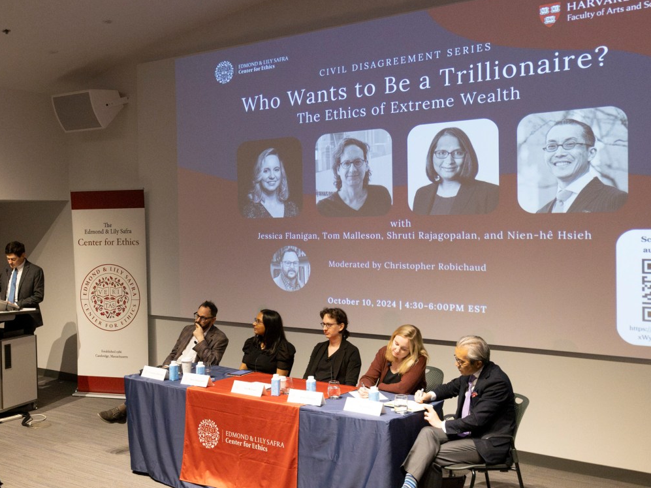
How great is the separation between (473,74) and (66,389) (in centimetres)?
518

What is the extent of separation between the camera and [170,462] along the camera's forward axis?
4660 mm

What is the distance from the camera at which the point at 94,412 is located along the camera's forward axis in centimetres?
656

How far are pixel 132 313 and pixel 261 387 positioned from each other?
3115 mm

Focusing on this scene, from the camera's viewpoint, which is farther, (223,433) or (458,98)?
(458,98)

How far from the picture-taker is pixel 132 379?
4.84m

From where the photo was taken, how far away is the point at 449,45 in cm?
525

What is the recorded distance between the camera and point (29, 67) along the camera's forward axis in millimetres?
7006

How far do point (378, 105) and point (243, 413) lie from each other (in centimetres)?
259

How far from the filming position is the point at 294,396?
412 cm

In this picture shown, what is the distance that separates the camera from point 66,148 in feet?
26.3

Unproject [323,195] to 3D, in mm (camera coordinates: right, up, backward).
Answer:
(-18, 392, -5871)

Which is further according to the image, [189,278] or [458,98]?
[189,278]

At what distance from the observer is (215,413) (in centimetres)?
437

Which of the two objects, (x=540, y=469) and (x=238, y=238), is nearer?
(x=540, y=469)

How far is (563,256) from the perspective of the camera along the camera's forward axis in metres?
4.87

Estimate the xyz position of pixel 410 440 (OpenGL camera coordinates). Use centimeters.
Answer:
(45, -105, -395)

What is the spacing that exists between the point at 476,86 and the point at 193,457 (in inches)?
124

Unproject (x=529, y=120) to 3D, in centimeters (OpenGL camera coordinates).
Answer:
(136, 83, -496)

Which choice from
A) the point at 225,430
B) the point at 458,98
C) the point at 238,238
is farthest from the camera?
the point at 238,238

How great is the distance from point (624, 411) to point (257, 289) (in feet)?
9.75

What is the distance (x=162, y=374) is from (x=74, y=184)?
393 centimetres

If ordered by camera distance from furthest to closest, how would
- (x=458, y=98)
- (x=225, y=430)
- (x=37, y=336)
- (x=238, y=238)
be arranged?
1. (x=37, y=336)
2. (x=238, y=238)
3. (x=458, y=98)
4. (x=225, y=430)
